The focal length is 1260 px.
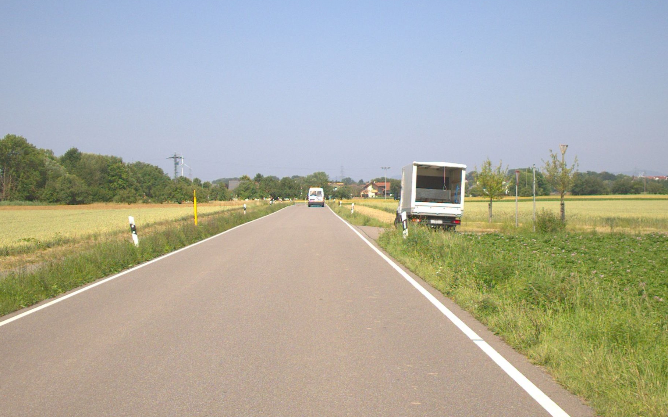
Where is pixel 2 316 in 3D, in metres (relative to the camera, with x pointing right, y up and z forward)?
(-4.15, -1.35, 15.75)

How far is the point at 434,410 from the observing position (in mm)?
8546

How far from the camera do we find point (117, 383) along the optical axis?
9.95 m

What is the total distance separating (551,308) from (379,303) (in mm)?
3111

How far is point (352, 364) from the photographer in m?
10.9

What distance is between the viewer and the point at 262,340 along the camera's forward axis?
12.6 metres

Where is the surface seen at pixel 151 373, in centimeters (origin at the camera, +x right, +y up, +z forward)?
(-152, -137, 1050)

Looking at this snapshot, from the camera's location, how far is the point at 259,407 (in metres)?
8.70

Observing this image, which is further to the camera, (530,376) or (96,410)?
(530,376)

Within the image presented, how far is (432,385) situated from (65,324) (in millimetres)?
6447

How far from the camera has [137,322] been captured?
14.7 metres

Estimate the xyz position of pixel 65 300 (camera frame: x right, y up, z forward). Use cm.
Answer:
(-390, -133, 1832)

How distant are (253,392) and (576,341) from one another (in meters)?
3.43

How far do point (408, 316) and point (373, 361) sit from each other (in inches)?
162

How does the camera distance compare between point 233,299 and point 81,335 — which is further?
point 233,299

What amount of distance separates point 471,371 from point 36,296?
8836mm

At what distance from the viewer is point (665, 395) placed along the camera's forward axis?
8632mm

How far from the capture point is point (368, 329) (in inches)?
536

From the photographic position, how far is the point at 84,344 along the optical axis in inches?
505

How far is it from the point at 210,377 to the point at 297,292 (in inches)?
327

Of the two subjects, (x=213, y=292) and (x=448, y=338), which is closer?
(x=448, y=338)

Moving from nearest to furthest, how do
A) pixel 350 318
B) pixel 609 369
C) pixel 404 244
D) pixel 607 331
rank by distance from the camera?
pixel 609 369, pixel 607 331, pixel 350 318, pixel 404 244

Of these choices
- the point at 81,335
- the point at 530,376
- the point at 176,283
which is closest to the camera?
the point at 530,376
